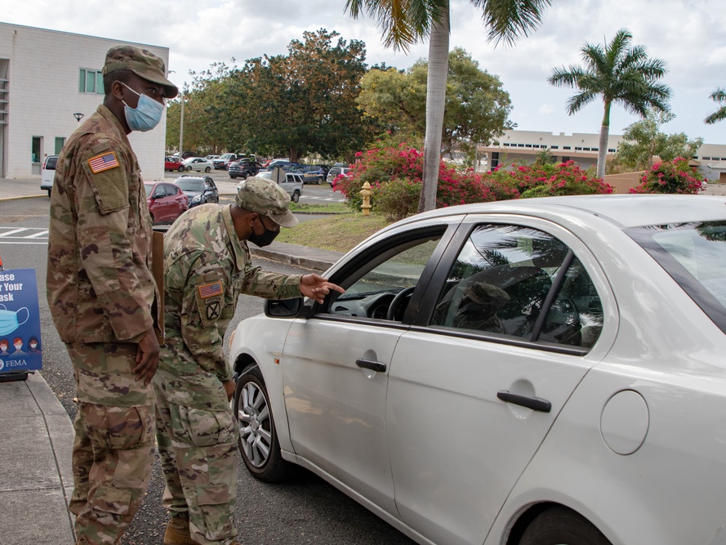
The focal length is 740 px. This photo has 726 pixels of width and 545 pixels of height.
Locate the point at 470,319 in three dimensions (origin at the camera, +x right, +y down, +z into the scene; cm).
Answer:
(43, 19, 293)

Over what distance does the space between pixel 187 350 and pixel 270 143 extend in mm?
57123

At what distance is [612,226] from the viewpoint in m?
2.55

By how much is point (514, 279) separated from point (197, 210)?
1.45 metres

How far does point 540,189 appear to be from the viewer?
19003 mm

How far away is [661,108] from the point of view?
142ft

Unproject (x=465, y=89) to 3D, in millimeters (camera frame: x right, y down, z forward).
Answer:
(7185, -12884, 51980)

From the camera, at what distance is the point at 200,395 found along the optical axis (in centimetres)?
317

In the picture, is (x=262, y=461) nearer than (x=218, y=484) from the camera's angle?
No

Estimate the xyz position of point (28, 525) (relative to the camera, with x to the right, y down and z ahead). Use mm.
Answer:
(-1620, 1225, 3542)

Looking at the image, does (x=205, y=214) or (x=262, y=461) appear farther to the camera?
(x=262, y=461)

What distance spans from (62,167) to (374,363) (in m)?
1.46

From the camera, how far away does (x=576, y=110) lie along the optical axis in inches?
1742

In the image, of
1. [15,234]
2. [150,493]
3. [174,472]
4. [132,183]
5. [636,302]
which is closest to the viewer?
[636,302]

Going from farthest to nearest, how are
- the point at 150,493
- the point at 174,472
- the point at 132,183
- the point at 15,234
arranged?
the point at 15,234
the point at 150,493
the point at 174,472
the point at 132,183

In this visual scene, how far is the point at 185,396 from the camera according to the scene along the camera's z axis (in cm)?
318

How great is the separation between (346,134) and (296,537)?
182ft

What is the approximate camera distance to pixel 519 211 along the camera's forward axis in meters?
2.90

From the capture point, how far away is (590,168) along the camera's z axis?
881 inches

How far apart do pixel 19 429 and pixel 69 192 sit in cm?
269

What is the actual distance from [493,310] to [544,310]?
0.28 meters

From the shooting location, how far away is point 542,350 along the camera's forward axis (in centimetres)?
250
